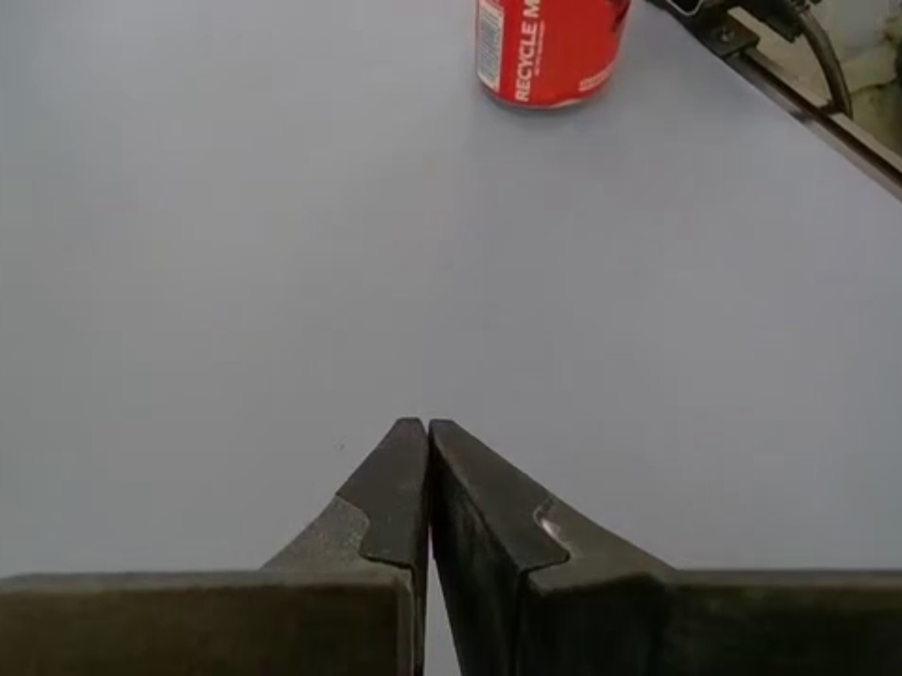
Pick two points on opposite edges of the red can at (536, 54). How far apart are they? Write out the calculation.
True size ≈ 6.1 cm
Edge pixels: (476, 54), (615, 54)
Size in the image = 615 - 476 = 139 px
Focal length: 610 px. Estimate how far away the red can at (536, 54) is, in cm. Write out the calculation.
Distance = focal length · true size / size in the image = 610 · 6.1 / 139 = 26.8 cm
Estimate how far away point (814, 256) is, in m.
0.23
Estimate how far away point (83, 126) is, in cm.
32.1
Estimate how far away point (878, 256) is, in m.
0.23
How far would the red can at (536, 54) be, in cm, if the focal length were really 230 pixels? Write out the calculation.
Distance = focal length · true size / size in the image = 230 · 6.1 / 139 = 10.1 cm
